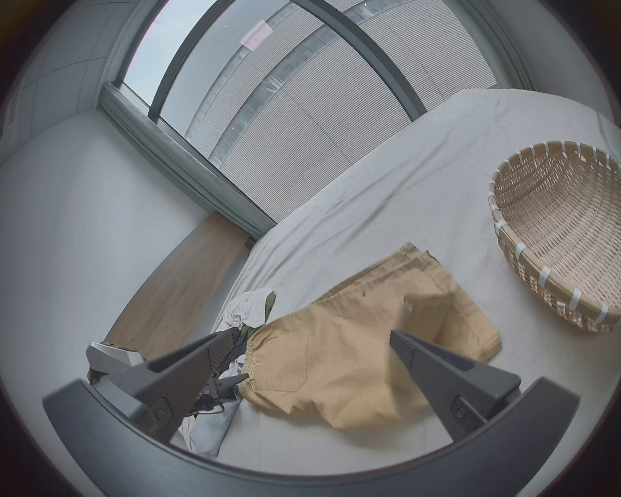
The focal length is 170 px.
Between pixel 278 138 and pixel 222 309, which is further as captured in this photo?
pixel 278 138

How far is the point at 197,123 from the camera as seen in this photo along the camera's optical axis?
1.01m

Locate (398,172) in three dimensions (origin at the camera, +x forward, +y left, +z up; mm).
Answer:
(486, -293, 252)

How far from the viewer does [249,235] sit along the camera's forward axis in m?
1.48

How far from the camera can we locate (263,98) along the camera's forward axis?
88.8 cm

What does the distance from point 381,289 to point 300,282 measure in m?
0.28

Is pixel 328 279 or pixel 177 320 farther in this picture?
pixel 177 320

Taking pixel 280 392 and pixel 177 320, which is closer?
pixel 280 392

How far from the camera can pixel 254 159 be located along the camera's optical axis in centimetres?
117.6

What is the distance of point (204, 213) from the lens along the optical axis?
52.95 inches

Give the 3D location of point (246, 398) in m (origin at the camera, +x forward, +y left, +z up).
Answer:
(0.272, 0.136, -0.319)

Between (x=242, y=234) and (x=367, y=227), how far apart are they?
1258 millimetres

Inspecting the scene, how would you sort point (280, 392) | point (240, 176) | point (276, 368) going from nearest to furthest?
point (280, 392) < point (276, 368) < point (240, 176)

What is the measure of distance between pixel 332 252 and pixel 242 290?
608mm

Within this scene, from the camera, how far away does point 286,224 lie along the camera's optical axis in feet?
3.69

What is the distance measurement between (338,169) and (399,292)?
110.5cm

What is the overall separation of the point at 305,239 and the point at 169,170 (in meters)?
1.38

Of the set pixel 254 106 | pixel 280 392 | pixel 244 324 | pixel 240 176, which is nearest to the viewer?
pixel 280 392

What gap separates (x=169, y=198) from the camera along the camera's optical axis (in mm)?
1122

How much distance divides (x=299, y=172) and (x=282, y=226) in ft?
1.43

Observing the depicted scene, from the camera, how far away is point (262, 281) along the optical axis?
0.73m

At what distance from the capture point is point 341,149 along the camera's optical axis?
104.7 cm

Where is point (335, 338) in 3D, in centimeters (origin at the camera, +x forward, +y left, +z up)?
(25.2, -4.2, -14.5)
